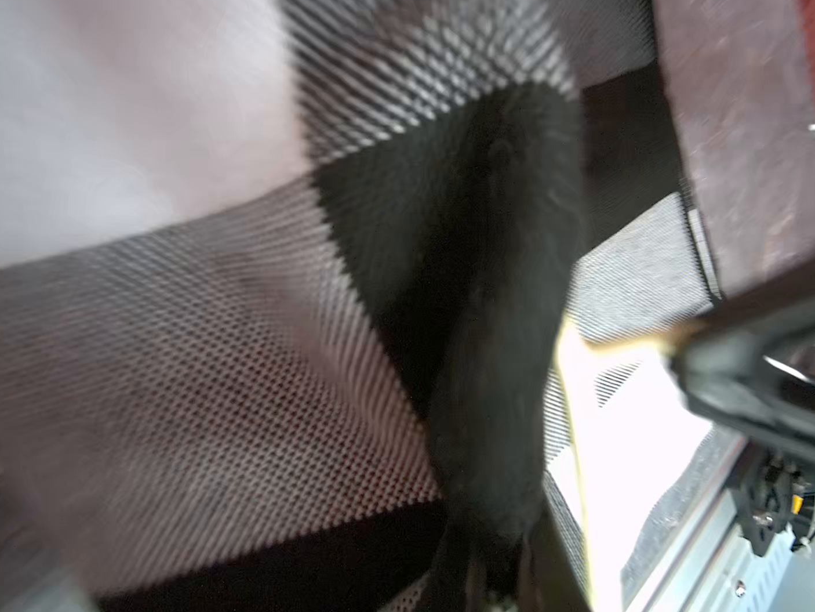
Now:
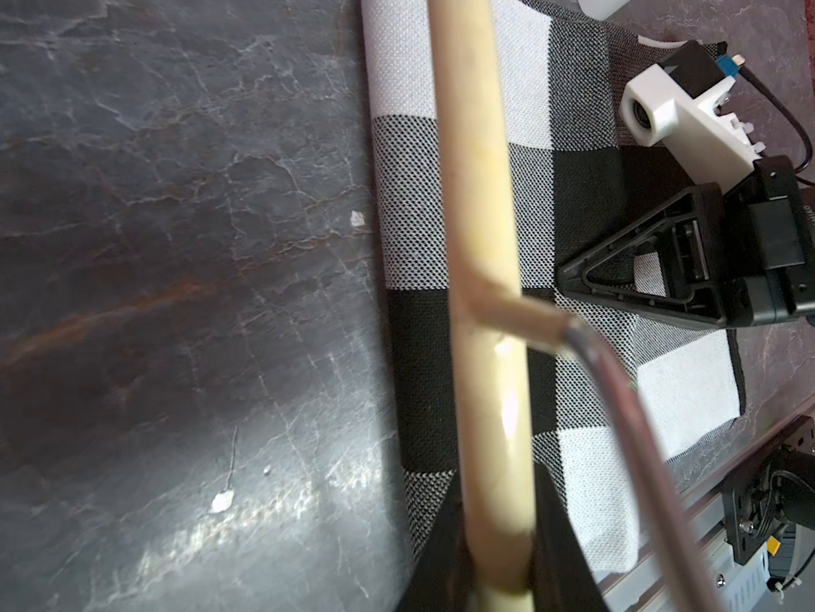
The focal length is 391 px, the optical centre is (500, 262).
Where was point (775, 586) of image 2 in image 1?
[800, 543]
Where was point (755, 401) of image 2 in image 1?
hidden
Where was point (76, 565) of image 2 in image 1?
out of view
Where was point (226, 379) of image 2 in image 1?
out of view
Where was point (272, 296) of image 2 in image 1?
out of view
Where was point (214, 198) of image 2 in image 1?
out of view
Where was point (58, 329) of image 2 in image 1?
out of view
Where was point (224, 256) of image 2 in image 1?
out of view
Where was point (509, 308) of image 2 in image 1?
moved
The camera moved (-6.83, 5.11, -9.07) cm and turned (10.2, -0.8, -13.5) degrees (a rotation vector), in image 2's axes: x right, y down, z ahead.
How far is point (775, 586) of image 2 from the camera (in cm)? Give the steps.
Match in image 1: (800, 543)
Lens distortion: small, but non-square pixels can throw off triangulation
Depth by eye ≈ 38.6 cm
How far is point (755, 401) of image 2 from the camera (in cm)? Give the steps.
Match in image 1: hidden, so can't triangulate
Depth by eye ≈ 39.5 cm
